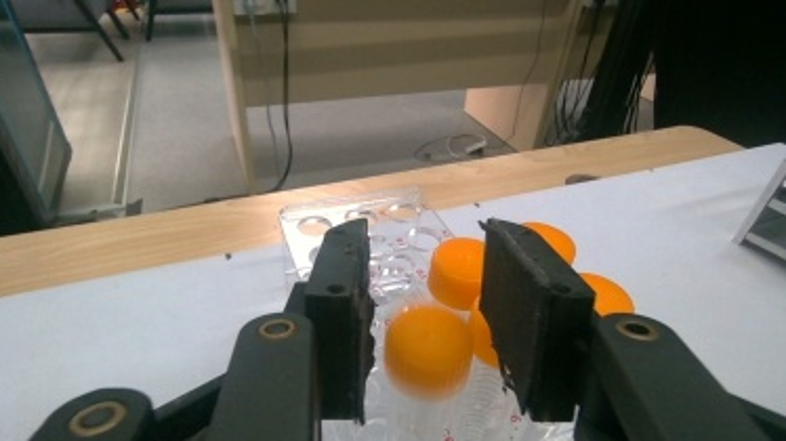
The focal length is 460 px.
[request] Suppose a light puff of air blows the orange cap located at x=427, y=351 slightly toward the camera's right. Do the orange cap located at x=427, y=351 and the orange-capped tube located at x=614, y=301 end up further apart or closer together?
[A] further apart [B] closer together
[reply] B
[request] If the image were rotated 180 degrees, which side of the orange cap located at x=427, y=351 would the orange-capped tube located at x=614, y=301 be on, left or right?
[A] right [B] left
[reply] B
